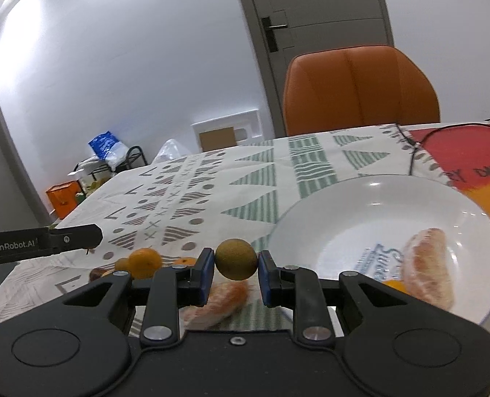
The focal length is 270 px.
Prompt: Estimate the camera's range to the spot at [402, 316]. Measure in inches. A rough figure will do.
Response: About 2 in

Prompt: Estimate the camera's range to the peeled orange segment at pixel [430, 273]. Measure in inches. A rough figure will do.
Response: About 7 in

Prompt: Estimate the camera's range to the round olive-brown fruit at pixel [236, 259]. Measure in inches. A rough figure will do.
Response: About 5 in

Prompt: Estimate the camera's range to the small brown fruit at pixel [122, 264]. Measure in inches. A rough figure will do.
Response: About 11 in

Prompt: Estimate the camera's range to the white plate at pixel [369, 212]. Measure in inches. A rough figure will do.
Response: About 10 in

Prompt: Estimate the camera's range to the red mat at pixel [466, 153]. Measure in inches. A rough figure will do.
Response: About 13 in

